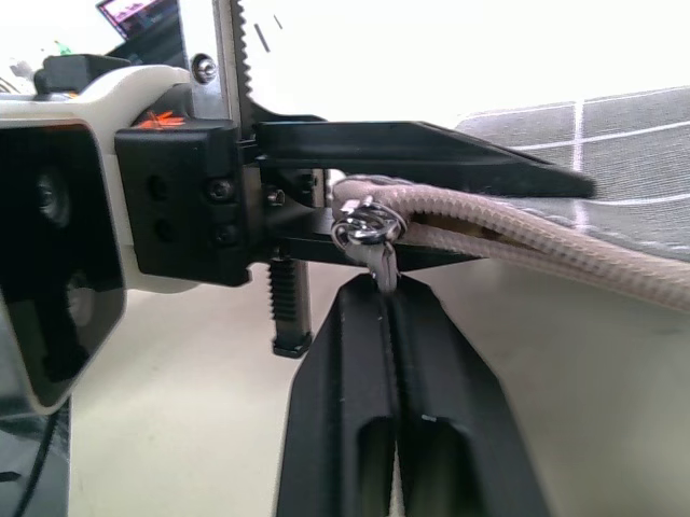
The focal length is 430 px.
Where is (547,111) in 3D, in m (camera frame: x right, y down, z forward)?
(0.063, -0.044, 0.128)

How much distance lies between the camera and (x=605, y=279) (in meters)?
0.068

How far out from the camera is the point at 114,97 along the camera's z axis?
93mm

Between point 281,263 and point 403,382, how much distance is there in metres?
0.064

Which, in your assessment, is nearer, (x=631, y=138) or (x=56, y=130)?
(x=56, y=130)

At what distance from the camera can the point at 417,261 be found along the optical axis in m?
0.090

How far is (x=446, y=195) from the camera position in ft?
0.259

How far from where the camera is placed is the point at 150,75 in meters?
0.102

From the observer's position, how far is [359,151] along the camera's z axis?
0.091 metres

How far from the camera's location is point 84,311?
8.0 centimetres

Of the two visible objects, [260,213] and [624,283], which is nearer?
[624,283]

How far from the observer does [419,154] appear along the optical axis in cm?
8.7

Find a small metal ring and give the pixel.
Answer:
(367, 228)

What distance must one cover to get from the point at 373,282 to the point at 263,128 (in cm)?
4.8

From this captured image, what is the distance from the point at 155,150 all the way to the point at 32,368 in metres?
0.047

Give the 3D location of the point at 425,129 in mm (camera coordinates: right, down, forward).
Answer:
(18, -26, 87)

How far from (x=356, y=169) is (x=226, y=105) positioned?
0.107 feet
